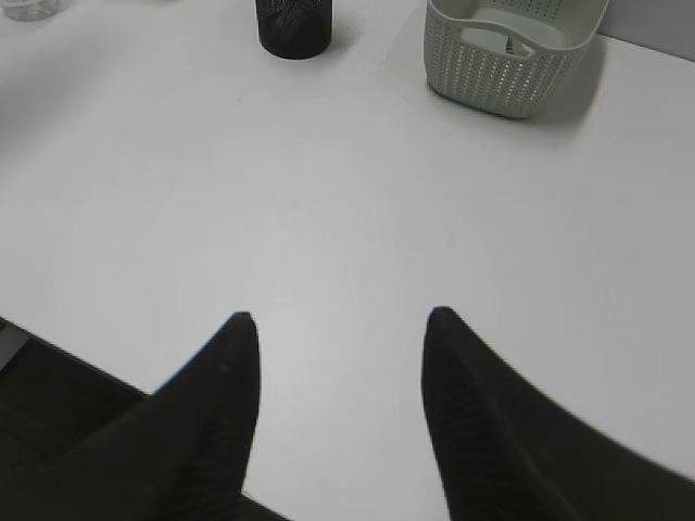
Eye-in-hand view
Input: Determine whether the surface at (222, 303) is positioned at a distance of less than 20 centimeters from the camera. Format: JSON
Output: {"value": false}
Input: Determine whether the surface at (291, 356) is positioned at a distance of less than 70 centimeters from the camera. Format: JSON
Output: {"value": true}
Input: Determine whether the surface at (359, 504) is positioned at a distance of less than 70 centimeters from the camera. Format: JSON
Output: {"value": true}
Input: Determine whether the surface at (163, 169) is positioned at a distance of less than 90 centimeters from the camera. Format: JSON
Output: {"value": true}
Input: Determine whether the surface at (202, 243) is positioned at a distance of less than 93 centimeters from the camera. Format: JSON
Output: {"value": true}
